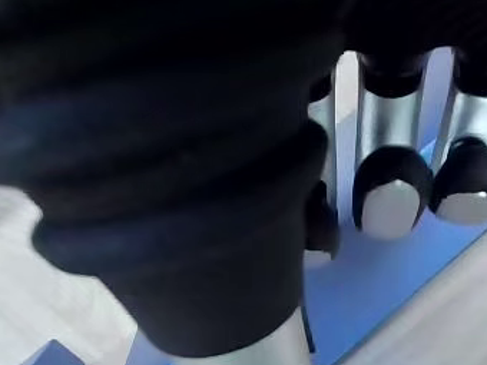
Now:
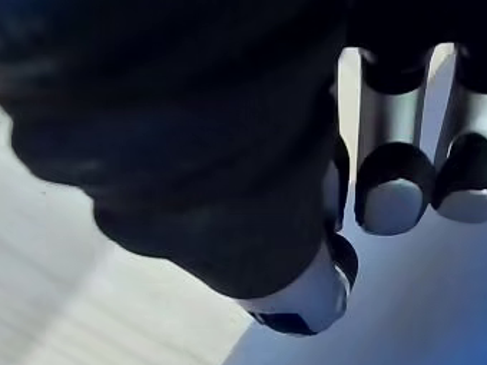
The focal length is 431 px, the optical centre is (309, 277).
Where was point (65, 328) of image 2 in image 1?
hidden
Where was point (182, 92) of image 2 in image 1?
on the gripper
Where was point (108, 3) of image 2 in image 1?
on the gripper
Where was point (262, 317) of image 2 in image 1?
on the gripper
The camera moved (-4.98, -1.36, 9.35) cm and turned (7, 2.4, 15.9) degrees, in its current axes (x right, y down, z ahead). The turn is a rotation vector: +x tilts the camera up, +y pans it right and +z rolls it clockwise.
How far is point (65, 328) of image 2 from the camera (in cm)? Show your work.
Match in image 1: hidden, so can't triangulate
Depth: about 26.6 cm
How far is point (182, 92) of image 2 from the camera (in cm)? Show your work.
Match in image 1: it moves with the camera, so can't triangulate
Depth: about 4.6 cm
